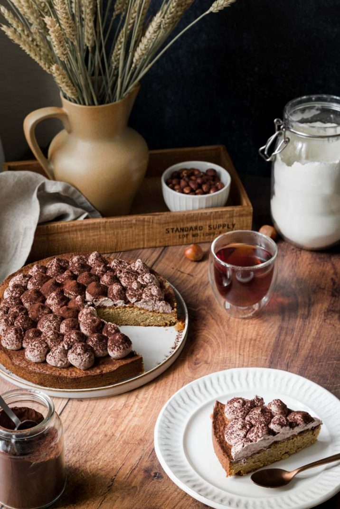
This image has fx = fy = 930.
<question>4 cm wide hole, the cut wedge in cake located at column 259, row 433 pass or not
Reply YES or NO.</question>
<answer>NO</answer>
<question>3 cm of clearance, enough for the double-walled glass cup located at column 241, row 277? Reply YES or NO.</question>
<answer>NO</answer>
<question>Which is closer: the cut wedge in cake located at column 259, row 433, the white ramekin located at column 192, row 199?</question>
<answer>the cut wedge in cake</answer>
